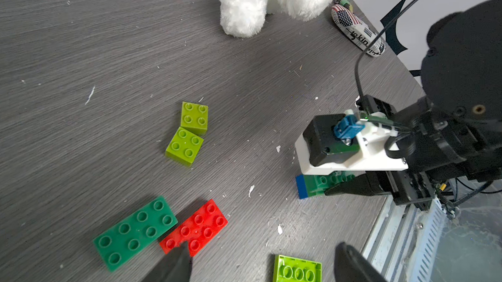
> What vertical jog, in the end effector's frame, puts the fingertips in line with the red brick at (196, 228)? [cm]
Shift 9.3 cm down.
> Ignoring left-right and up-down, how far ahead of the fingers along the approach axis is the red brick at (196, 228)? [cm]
Around 9.8 cm to go.
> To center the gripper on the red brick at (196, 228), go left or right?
left
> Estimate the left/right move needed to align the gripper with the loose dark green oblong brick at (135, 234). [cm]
It's 11.4 cm to the left.
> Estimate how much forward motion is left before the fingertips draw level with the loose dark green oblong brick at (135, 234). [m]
About 0.079 m, forward only.
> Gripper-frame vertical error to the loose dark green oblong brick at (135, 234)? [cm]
It's 7.8 cm down in the gripper's frame.
